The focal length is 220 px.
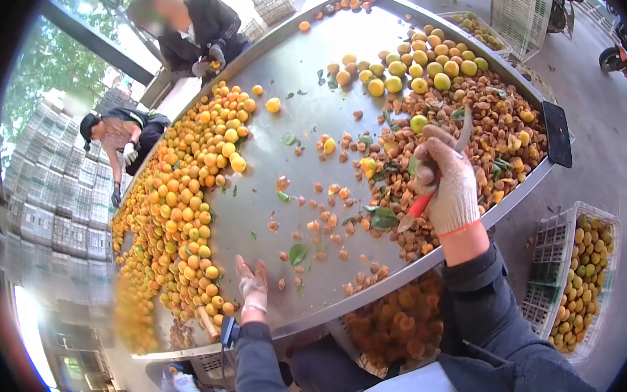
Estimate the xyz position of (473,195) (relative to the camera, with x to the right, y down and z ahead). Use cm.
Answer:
(19.3, 0.0, 21.9)

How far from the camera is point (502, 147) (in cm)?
32.3

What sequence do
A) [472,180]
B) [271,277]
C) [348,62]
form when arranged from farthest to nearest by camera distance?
1. [348,62]
2. [271,277]
3. [472,180]

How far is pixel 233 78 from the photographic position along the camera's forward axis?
2.961 ft

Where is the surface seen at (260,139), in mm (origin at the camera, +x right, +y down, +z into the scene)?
(-170, -179, 679)

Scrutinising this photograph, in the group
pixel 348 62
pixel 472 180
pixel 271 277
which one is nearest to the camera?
pixel 472 180

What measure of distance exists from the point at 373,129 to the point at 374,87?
4.38 inches

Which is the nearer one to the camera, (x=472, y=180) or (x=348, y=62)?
(x=472, y=180)

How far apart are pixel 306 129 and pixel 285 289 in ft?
1.407

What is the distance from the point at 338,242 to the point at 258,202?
25.7cm

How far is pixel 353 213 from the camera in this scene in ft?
1.577

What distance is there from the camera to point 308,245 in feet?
1.644

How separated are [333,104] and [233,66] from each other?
0.627m

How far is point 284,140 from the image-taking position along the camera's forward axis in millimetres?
629

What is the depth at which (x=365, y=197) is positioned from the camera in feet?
1.581

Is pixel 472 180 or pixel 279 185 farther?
pixel 279 185

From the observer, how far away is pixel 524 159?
30.0 centimetres

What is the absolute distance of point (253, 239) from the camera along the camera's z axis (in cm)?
57.6

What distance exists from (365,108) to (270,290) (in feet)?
1.727

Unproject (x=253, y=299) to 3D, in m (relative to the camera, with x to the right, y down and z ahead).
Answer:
(-0.137, 0.229, 0.446)

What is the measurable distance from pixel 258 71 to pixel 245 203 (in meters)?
0.650

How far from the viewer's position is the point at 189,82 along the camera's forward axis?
214.3 cm
